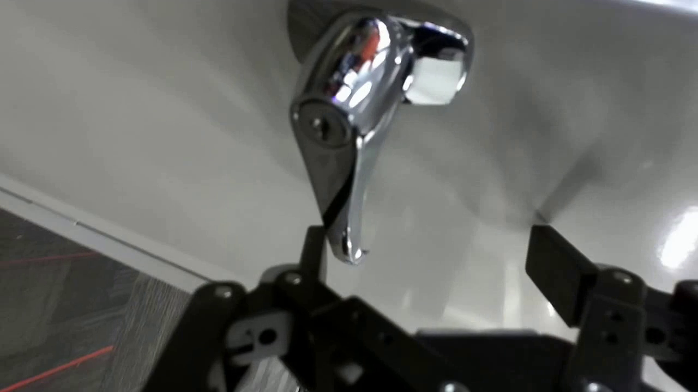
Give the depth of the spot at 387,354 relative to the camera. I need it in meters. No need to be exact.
Roughly 0.08 m.

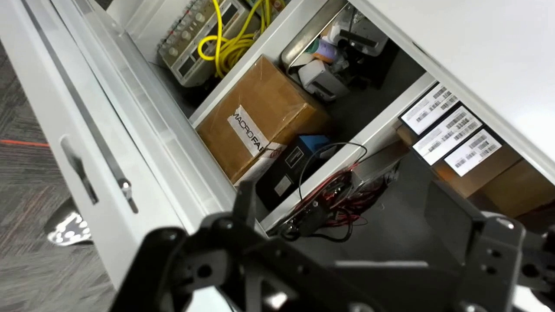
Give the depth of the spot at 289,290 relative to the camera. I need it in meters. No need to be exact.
Roughly 0.08 m.

